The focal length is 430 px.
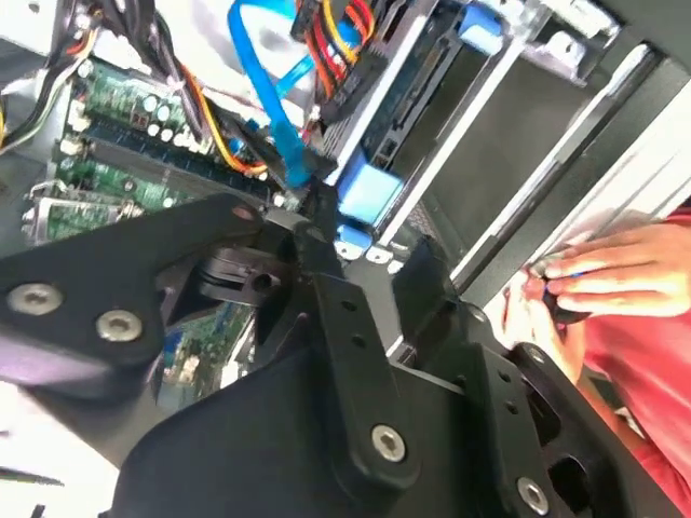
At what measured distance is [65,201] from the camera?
0.311 meters

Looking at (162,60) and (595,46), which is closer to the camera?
(595,46)

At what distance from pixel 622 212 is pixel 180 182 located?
0.428 meters

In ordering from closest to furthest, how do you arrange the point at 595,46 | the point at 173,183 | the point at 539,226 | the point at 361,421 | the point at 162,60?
the point at 361,421 < the point at 595,46 < the point at 539,226 < the point at 162,60 < the point at 173,183

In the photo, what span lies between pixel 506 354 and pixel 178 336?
38.4 cm

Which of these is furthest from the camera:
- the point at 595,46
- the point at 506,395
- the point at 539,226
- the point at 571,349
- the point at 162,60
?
the point at 571,349

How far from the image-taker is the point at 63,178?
317 mm

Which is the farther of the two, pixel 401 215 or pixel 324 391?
pixel 401 215

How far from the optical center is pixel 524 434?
0.076 metres

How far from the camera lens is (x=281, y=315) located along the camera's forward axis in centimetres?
10.8

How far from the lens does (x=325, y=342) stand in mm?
76

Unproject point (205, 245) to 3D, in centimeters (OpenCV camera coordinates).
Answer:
(-2.9, -0.2, 9.1)

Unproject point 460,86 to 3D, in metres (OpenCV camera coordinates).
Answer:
(0.050, -0.072, 0.181)

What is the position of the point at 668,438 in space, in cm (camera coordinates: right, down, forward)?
(46.7, 26.1, 60.8)

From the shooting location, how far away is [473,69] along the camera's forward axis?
17.7 cm

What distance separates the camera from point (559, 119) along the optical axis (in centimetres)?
21.3

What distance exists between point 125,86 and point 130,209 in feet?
0.312

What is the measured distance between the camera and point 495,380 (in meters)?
0.087

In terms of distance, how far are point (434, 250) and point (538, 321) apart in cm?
33.9

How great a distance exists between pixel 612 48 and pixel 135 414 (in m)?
0.199

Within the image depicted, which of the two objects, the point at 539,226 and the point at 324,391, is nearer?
the point at 324,391

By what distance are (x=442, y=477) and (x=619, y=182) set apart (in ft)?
1.459

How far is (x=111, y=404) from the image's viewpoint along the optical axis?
0.063 m
